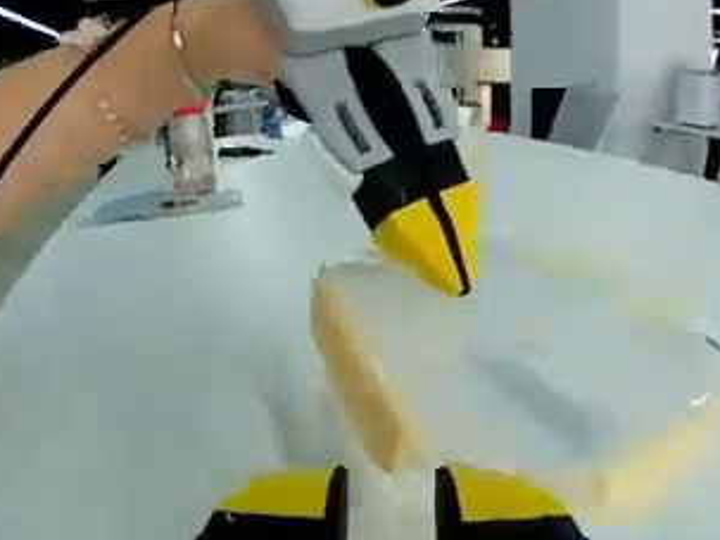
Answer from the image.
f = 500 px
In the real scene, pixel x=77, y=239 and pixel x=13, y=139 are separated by 47 cm, point to point.
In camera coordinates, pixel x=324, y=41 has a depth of 20 cm.
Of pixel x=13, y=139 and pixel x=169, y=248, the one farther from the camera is pixel x=169, y=248.
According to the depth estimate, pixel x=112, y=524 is 20 cm from the camera.
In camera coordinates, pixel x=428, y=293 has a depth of 23 cm.
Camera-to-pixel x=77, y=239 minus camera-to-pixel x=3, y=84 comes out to 42 cm.
